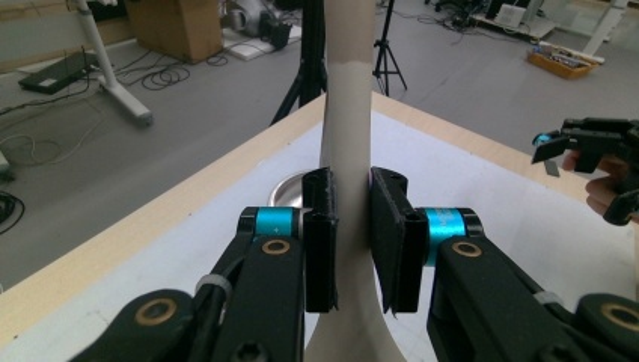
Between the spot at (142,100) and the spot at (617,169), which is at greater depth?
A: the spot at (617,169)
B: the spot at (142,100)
B
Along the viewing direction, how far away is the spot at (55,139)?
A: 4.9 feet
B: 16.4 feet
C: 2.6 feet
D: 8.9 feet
A
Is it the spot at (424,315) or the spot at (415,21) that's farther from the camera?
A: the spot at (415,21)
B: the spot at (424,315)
A
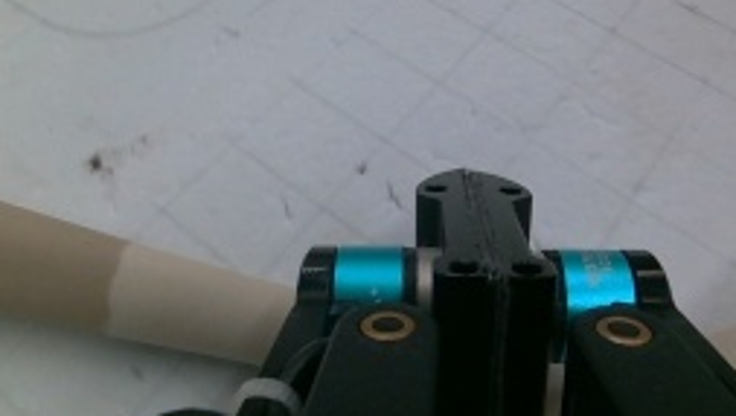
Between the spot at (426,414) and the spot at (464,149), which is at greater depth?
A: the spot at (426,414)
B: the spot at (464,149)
B
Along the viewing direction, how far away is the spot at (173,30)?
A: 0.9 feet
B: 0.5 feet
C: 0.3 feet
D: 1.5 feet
B
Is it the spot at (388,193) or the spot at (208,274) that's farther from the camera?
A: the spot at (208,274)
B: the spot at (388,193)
B
